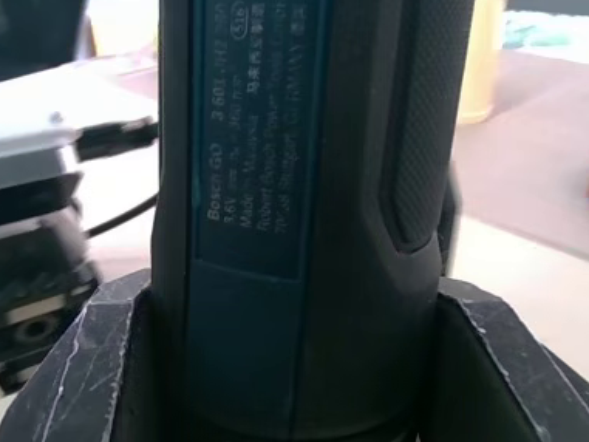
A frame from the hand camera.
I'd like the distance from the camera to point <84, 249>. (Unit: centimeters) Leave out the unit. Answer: 21.9
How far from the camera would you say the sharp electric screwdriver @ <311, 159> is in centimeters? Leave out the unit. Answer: 6.3
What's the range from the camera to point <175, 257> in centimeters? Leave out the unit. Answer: 7.2
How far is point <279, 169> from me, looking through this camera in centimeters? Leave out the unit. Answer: 6.4
